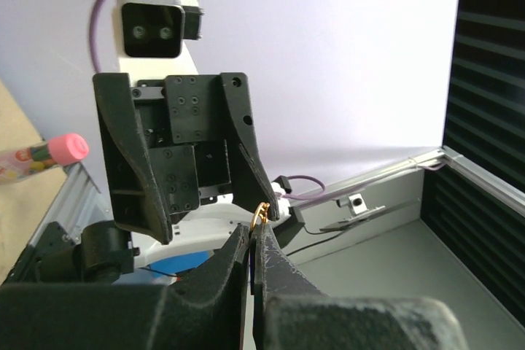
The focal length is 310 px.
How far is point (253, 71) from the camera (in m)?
0.67
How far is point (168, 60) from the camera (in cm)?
24.0
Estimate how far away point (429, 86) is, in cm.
79.2
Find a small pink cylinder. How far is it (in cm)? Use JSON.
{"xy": [13, 164], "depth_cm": 43.8}
